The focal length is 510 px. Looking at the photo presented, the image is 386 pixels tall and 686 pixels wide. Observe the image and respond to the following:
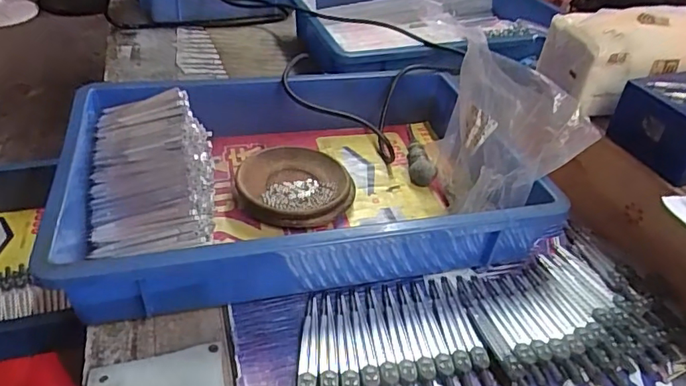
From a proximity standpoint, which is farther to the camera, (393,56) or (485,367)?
(393,56)

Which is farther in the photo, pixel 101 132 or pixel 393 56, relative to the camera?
pixel 393 56

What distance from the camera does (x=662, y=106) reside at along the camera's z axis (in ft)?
1.455

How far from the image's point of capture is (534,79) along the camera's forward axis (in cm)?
46.4

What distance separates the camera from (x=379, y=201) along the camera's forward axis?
21.52 inches

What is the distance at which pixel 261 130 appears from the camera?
0.620 metres

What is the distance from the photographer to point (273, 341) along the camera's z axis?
0.410m

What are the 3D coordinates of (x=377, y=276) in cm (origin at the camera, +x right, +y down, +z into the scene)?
(3.1, 7.5, 46.0)

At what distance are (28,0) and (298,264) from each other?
2164 millimetres

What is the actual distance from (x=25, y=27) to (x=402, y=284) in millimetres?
2153

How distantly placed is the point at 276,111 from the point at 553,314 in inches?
14.07

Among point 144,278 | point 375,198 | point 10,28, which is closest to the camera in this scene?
point 144,278

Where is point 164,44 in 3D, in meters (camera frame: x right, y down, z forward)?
(-0.278, -0.232, 0.801)

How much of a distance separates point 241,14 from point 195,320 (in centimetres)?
58.7

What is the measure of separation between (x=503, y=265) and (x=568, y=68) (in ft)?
0.703

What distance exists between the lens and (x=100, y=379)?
36.3 centimetres

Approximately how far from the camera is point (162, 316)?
0.417 m

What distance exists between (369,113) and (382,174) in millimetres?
92

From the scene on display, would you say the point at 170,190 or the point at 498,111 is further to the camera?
the point at 498,111

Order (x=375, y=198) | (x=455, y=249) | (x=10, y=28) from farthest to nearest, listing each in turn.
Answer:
(x=10, y=28) → (x=375, y=198) → (x=455, y=249)

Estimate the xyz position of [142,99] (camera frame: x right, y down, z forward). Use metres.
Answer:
(-0.215, -0.100, 0.550)

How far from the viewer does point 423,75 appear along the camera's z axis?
0.636 m

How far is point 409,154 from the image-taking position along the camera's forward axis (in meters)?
0.596
